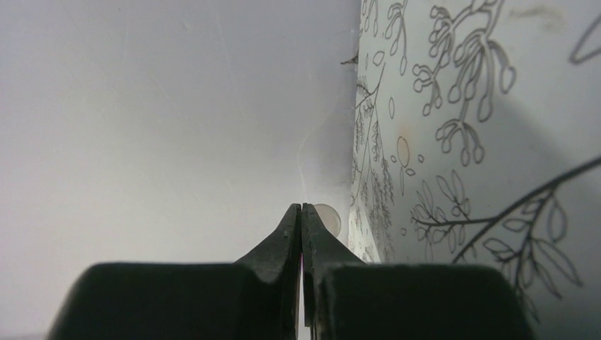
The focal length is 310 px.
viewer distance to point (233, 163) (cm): 15.3
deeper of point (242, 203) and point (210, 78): point (242, 203)
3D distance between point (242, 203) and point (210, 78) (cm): 8.2
